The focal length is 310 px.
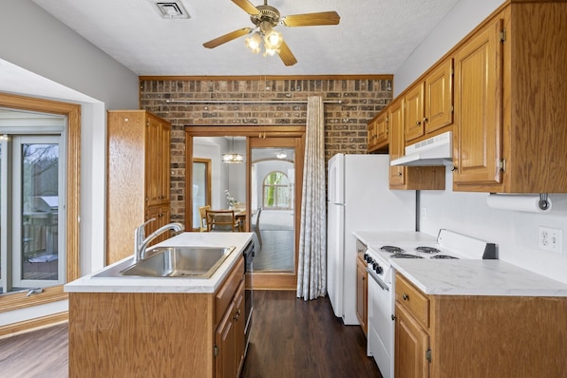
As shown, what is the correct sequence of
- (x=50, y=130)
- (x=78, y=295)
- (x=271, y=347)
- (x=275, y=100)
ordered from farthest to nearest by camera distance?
(x=275, y=100) → (x=50, y=130) → (x=271, y=347) → (x=78, y=295)

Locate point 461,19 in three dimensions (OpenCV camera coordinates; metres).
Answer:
(1.29, -1.23, 2.24)

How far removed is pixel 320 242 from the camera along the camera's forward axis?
3643 millimetres

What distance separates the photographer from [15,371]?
2.28m

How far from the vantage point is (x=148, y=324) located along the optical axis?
1.41m

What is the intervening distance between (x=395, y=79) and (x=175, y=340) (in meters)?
3.50

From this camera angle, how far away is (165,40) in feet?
9.49

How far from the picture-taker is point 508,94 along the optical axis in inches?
53.2

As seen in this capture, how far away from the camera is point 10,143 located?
2.91 meters

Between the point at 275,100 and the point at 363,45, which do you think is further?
the point at 275,100

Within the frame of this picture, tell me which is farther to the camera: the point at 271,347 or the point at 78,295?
the point at 271,347

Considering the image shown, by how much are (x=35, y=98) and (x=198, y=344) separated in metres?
2.83

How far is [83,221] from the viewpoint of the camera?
316 cm

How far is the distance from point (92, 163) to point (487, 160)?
334 centimetres

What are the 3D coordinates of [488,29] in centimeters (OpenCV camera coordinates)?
(97, -75, 146)

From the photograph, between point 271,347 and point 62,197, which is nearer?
point 271,347

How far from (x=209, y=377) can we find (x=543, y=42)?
2065 mm

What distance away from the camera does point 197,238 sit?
2514 mm

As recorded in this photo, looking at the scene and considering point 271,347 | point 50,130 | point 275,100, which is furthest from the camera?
point 275,100

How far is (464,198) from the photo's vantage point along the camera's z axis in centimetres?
223

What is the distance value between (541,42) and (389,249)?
1.44 m

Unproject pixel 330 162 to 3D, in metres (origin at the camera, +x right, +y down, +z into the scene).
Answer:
(0.53, -0.30, 3.53)

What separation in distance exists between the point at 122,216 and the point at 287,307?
6.39ft
